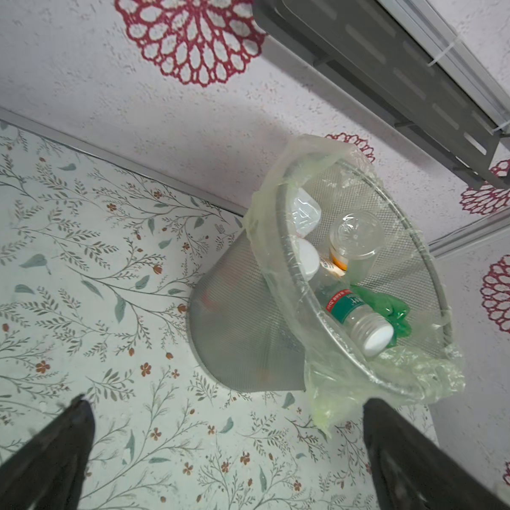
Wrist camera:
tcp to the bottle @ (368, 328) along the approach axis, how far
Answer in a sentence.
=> To be level with the bottle @ (368, 328), the gripper must still advance 5.9 inches.
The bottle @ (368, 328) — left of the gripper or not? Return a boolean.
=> false
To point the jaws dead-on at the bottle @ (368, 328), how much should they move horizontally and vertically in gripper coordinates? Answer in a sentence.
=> The gripper should go 5.2 inches to the right and 3.7 inches down.
